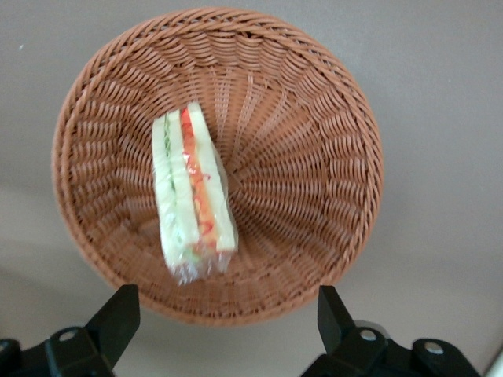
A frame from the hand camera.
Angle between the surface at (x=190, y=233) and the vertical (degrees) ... 41°
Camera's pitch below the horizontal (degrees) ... 73°
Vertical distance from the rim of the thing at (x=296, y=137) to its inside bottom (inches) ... 1.8 inches
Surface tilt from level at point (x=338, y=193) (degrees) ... 58°
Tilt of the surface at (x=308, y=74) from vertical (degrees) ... 30°
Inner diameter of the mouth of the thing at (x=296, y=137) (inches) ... 10.8 inches
